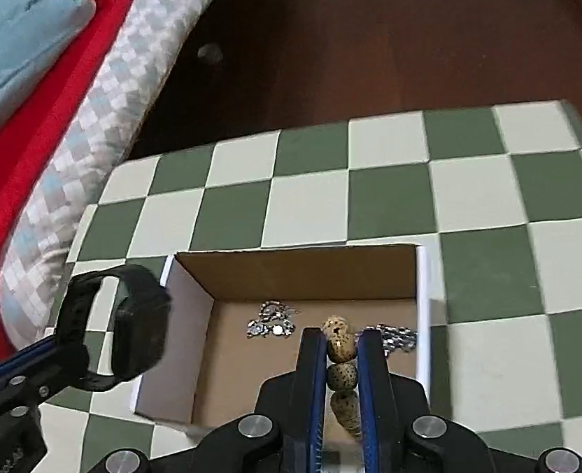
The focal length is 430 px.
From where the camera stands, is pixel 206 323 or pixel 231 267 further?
pixel 206 323

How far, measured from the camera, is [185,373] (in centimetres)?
31.1

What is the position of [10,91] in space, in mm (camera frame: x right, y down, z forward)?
(-508, -251, 618)

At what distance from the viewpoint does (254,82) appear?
134.1 centimetres

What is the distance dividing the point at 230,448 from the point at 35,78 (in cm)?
82.3

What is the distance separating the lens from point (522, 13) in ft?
3.980

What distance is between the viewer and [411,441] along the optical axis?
7.2 cm

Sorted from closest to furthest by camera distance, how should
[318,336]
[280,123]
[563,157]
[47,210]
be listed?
[318,336] → [563,157] → [47,210] → [280,123]

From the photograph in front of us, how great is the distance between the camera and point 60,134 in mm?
577

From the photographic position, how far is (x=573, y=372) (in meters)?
0.242

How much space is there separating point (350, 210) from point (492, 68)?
1.000 m

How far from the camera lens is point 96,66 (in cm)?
67.6

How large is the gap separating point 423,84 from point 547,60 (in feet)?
1.346

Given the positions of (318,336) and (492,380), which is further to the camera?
(492,380)

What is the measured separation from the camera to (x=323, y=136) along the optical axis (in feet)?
1.441

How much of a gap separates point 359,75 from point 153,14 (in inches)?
25.61

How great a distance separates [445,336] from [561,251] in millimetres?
118

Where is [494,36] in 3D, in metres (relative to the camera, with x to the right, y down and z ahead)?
(0.641, -0.653, 1.174)

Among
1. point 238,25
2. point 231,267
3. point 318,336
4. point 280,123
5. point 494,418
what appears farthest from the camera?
point 238,25

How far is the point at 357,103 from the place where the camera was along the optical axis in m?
1.144

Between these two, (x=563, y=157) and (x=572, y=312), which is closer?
(x=572, y=312)

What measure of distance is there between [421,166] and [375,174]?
0.043m

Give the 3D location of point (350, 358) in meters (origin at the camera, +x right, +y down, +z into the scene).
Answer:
(0.017, 0.036, 0.122)
